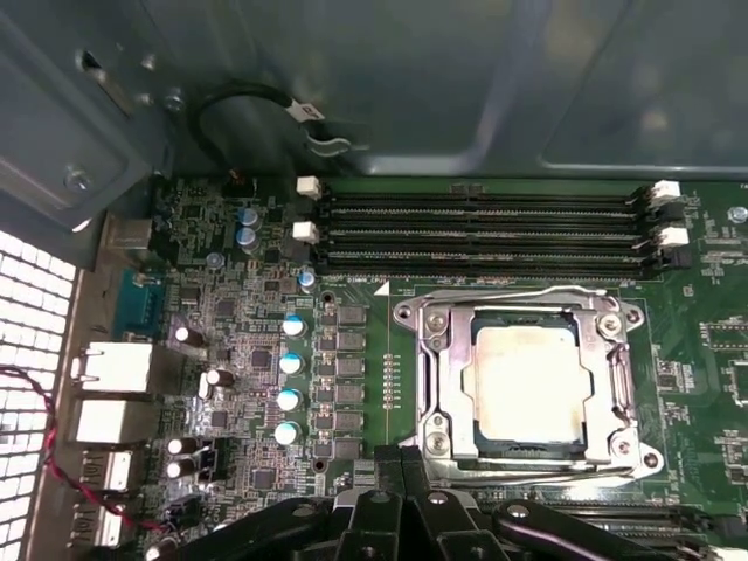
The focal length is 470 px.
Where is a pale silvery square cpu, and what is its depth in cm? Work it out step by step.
Location: (526, 382)
Edges: (463, 383), (589, 383)
Size in pixels = 589 - 463 = 126 px
True size ~ 4.8 cm
Distance = focal length * true size / size in pixels = 470 * 4.8 / 126 = 17.9 cm
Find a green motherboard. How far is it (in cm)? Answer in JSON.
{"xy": [701, 339], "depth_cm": 18.7}
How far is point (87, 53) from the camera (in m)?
0.122
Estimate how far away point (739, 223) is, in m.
0.200
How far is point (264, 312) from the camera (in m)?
0.193
